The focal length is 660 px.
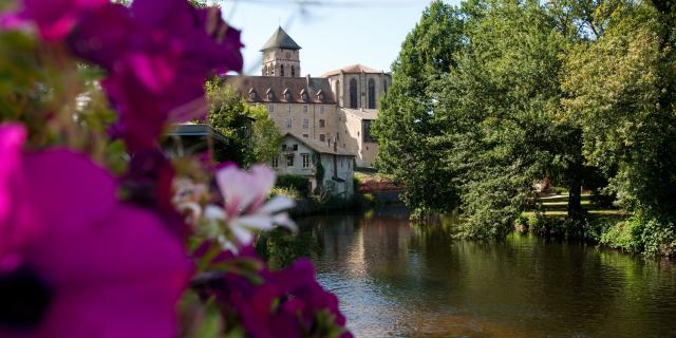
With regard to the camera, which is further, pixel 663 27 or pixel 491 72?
pixel 491 72

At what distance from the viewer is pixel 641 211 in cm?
2173

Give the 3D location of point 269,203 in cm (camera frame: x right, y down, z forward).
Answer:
(-6, 3, 62)

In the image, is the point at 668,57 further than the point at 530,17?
No

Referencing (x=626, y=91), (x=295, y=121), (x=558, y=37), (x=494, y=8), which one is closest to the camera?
(x=626, y=91)

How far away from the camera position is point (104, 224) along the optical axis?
0.37 meters

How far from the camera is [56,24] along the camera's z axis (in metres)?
0.42

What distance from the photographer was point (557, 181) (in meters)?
26.3

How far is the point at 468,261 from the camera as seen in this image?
22.5m

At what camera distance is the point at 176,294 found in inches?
14.9

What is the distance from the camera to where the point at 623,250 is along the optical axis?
23.7 meters

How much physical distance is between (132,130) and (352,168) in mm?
59991

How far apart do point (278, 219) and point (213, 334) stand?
16cm

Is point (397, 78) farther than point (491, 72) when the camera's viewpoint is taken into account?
Yes

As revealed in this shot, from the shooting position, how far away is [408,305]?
15758 millimetres

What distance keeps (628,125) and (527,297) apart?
22.2ft

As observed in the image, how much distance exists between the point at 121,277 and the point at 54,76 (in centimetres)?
17

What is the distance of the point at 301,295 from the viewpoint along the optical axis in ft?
2.49

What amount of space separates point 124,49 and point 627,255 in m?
24.7

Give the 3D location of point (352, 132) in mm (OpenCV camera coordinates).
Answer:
(1672, -4273, 77062)

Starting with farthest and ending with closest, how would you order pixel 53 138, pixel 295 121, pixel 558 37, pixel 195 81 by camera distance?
pixel 295 121, pixel 558 37, pixel 195 81, pixel 53 138

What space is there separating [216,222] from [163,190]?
0.34ft

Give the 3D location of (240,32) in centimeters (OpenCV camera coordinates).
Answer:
(-13, -19, 89)
